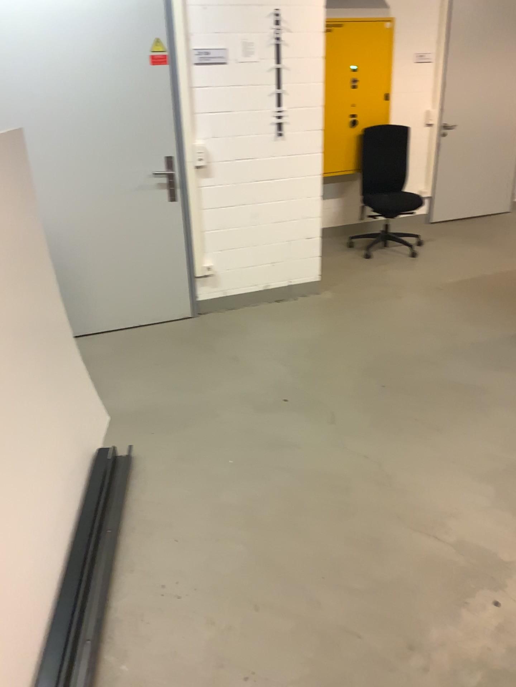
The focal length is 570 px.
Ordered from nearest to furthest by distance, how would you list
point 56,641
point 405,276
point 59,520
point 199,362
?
1. point 56,641
2. point 59,520
3. point 199,362
4. point 405,276

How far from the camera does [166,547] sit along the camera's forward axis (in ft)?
6.70

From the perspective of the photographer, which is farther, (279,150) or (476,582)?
(279,150)

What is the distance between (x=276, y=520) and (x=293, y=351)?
146cm

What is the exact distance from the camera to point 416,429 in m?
2.68

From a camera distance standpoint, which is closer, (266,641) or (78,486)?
(266,641)

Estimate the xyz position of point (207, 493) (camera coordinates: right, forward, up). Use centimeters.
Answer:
(-20, 232, -64)

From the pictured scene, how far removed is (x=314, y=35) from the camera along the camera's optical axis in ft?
12.0

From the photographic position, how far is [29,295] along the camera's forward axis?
2.20m

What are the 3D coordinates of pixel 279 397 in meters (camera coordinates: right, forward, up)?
(0.12, 3.00, -0.32)

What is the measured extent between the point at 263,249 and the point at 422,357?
1409mm

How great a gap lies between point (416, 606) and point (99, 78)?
3.12m

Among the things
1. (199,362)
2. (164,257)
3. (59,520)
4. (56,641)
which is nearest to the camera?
(56,641)

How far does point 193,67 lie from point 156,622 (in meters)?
3.05

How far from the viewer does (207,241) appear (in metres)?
3.93

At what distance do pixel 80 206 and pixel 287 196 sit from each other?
1.41m

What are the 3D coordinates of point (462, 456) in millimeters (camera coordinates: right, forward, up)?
(893, 2475, -523)

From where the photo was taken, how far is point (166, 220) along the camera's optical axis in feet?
12.3

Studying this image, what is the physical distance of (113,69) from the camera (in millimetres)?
3301

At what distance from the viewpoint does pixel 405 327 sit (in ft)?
12.3

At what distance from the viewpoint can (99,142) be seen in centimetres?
342

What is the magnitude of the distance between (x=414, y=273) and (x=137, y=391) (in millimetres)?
2736

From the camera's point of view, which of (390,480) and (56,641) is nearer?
(56,641)
